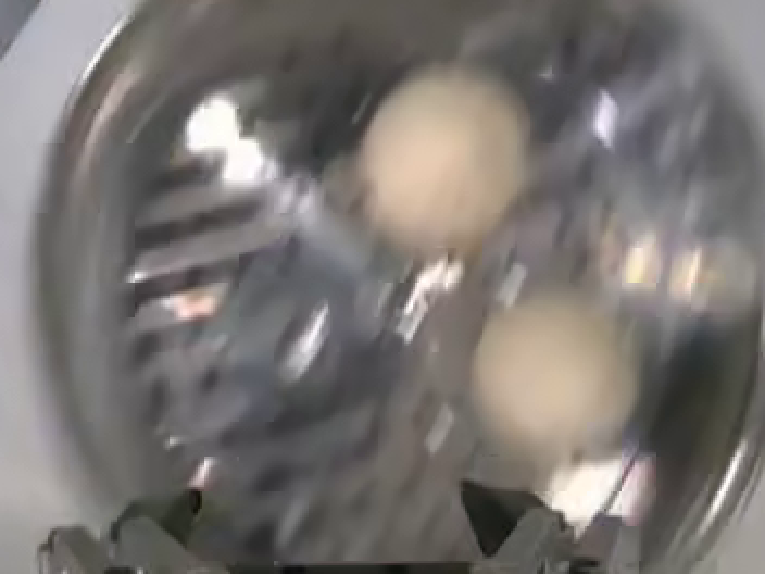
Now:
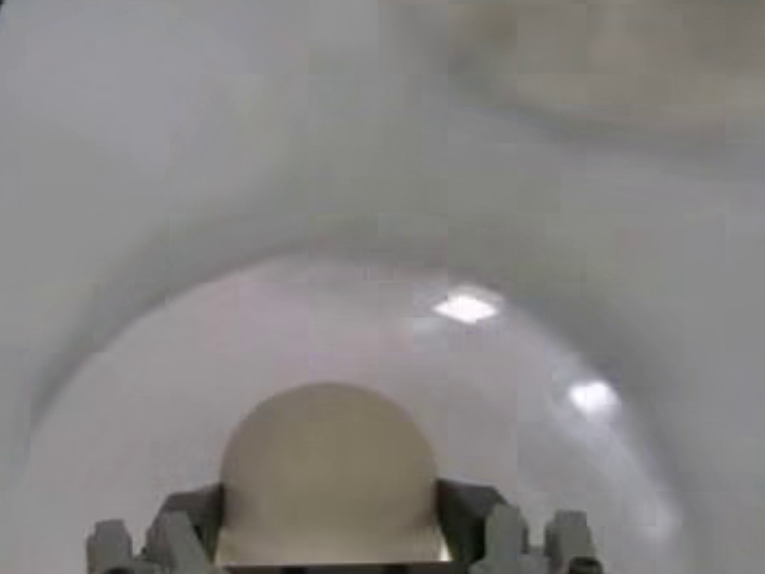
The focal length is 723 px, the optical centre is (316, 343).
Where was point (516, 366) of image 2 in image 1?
out of view
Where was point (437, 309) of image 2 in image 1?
out of view
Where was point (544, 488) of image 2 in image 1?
out of view
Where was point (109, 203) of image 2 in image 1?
out of view
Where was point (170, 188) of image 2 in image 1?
out of view
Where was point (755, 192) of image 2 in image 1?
out of view
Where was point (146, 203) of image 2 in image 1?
out of view
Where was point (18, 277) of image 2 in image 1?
out of view
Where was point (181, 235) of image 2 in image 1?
out of view
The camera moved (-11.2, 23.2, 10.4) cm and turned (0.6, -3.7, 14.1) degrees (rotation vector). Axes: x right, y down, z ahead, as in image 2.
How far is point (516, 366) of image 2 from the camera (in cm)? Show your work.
Same point in image 1: out of view, so can't triangulate
Estimated depth: about 34.3 cm
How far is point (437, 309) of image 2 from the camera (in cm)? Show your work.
Same point in image 1: out of view, so can't triangulate
Estimated depth: about 33.9 cm
